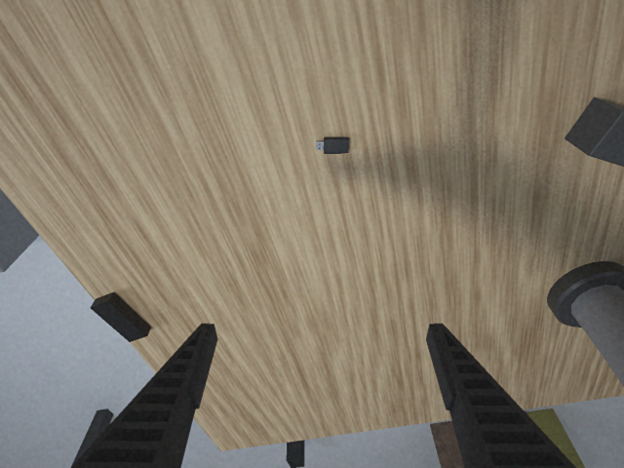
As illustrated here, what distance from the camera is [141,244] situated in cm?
40.0

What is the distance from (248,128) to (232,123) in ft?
0.044

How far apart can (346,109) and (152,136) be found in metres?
0.169

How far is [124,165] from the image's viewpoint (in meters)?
0.347

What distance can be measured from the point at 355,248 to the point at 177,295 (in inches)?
8.42

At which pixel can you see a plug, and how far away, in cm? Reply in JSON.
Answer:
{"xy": [333, 145], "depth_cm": 33.2}

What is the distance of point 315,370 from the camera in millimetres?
535

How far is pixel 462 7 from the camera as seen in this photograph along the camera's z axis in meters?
0.277

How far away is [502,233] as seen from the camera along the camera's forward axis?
1.307 ft

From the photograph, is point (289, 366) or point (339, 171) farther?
point (289, 366)

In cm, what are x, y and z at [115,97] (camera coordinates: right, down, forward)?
(-16.0, -11.1, 31.2)

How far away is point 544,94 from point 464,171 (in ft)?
0.281

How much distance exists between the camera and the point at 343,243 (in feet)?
1.322

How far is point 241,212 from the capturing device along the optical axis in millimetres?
378

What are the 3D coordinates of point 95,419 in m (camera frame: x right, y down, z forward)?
(-1.269, 1.086, 2.235)

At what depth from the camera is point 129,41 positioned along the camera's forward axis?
11.31 inches

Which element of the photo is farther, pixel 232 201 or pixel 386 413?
pixel 386 413

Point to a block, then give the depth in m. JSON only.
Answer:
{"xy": [600, 132], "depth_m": 0.302}

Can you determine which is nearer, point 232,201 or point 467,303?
point 232,201
